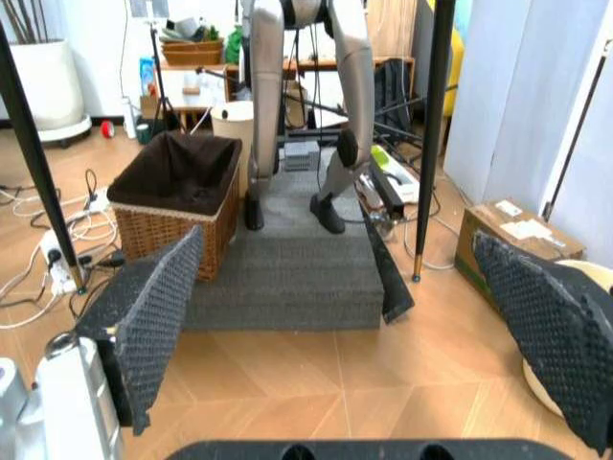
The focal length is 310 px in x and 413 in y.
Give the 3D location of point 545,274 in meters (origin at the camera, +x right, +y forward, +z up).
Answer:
(0.074, 0.092, -0.011)

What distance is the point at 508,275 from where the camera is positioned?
0.109 meters

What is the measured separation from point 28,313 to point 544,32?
196.9 cm

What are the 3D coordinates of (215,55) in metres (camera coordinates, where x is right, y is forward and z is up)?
(-0.589, 2.088, 0.878)

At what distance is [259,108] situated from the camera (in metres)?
0.916

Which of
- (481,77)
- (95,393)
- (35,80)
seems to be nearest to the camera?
(95,393)

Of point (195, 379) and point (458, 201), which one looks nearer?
point (195, 379)

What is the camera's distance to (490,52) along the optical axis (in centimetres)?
141.0

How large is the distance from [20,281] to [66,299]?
0.812ft

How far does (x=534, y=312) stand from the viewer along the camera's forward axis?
9.7 cm

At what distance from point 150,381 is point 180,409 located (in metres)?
0.851

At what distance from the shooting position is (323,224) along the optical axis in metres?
1.229

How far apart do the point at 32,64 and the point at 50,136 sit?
1.108 feet

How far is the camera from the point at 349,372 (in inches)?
35.05

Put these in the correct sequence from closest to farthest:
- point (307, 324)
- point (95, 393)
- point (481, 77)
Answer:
point (95, 393) < point (307, 324) < point (481, 77)

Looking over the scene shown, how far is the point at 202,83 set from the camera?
6.860 feet

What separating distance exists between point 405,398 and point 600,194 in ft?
2.512

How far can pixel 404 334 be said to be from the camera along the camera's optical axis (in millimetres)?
989

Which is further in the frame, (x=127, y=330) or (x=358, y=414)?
(x=358, y=414)

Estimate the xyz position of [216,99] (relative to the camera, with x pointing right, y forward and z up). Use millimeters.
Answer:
(-586, 2130, 667)

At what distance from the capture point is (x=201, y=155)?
4.080ft

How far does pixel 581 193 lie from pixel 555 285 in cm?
123.2

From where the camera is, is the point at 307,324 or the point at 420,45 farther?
the point at 420,45
